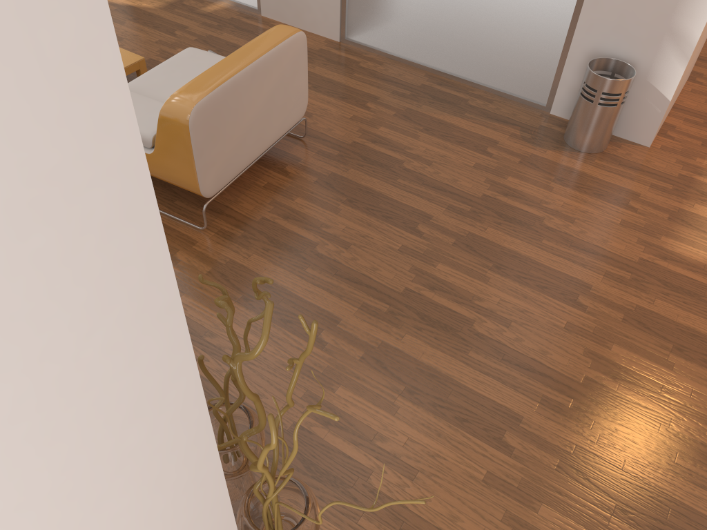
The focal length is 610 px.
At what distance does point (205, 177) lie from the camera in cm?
267

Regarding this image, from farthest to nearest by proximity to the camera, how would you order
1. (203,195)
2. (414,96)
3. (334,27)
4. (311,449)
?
(334,27), (414,96), (203,195), (311,449)

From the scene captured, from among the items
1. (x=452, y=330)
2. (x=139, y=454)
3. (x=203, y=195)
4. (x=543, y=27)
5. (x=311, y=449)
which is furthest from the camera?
(x=543, y=27)

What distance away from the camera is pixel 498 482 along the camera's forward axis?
6.75 ft

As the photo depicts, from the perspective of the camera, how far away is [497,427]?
7.22ft

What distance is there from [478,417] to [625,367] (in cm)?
66

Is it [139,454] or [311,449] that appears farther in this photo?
[311,449]

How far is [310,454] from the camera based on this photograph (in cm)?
210

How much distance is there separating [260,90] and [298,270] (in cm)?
85

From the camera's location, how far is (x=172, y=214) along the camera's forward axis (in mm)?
2941

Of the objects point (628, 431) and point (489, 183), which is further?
point (489, 183)

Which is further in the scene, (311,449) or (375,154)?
(375,154)

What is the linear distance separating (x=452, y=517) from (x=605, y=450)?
0.62 m

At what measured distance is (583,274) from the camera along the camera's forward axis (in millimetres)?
2764

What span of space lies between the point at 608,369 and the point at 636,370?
111 millimetres

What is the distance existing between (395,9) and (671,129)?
1845 mm

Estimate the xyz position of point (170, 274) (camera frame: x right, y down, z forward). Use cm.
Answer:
(-19, 1, 64)

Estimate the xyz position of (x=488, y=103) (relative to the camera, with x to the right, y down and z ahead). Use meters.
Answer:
(0.83, -1.00, 3.78)

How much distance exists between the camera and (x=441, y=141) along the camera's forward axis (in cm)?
347

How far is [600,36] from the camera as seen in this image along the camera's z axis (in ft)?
10.8

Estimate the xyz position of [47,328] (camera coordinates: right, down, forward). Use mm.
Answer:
(-264, 54, 527)

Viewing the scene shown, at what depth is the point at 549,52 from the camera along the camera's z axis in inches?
139

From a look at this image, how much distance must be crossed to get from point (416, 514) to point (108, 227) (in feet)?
5.61
